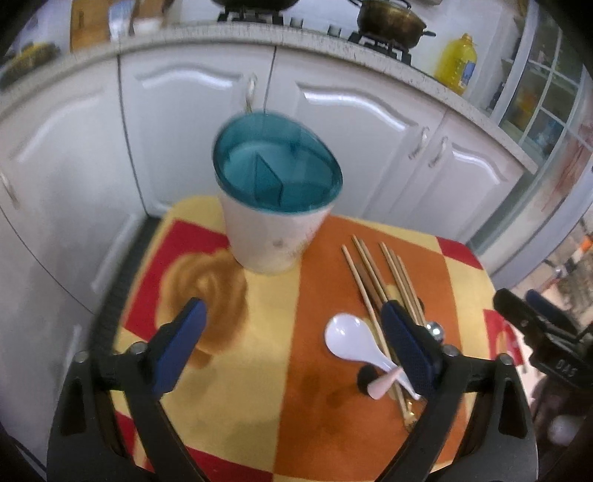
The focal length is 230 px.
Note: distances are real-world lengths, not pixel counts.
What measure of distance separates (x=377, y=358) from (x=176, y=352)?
20.9 cm

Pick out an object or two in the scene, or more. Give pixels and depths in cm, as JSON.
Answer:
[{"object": "white spoon", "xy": [352, 341], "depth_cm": 22.6}]

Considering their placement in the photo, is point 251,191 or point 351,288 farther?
point 351,288

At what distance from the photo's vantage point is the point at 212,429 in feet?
0.482

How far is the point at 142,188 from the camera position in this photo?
0.709 metres

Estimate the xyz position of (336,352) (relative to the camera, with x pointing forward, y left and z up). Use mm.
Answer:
(218, -45, -115)

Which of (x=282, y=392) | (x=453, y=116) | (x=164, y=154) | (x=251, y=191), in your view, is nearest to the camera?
(x=282, y=392)

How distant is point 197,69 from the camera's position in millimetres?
400

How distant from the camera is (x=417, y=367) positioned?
0.229 ft

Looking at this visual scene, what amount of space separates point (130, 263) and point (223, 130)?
788 mm

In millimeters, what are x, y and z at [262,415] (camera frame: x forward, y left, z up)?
(167, 28, -161)

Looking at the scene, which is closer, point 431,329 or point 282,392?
point 282,392

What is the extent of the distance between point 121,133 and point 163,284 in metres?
0.617

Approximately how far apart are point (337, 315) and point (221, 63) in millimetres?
566

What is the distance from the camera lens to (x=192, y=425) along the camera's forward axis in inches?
5.66

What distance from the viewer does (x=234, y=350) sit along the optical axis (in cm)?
20.4

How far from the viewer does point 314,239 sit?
0.315 metres

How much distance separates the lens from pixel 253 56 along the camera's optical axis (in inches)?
15.05
